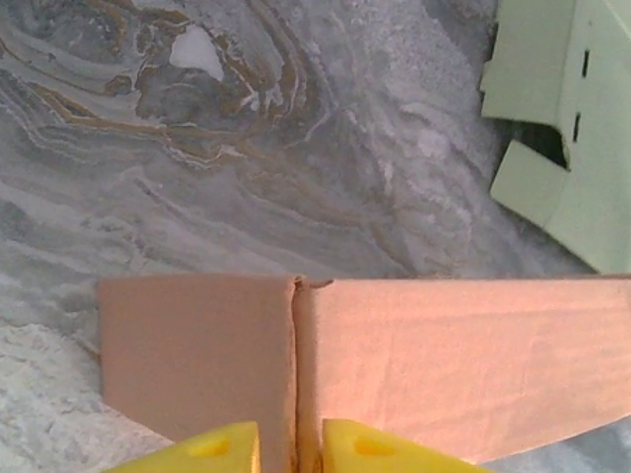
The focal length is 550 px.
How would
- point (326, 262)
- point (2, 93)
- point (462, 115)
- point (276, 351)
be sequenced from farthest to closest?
1. point (462, 115)
2. point (326, 262)
3. point (2, 93)
4. point (276, 351)

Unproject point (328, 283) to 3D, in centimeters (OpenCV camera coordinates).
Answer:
(0.2, 0.8, 9.8)

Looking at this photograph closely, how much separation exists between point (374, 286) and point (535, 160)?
24.6 centimetres

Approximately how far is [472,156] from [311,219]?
0.119 meters

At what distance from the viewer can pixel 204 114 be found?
0.652 feet

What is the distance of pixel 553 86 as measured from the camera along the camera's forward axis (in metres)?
0.299

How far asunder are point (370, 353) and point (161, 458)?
0.043 meters

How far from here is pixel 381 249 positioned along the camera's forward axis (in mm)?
254

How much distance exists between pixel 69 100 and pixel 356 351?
12.6 cm

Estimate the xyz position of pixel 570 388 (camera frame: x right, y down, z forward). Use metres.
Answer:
(0.068, 0.041, 0.151)

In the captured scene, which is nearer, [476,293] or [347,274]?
[476,293]

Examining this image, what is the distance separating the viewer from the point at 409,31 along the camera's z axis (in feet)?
0.900

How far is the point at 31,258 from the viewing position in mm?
159

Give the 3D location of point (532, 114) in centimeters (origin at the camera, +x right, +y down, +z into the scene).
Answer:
(11.3, -6.4, 29.6)

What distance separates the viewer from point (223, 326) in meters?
0.113

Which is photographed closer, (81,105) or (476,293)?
(476,293)

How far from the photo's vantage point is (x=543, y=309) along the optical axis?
0.144 metres

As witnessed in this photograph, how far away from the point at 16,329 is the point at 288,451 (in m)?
0.103

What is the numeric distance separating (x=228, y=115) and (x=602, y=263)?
279 millimetres

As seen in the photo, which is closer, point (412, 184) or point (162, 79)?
point (162, 79)

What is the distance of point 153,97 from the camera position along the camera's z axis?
0.610ft

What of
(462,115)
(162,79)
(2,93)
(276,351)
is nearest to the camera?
(276,351)

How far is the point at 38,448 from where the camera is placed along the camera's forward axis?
15.7 centimetres
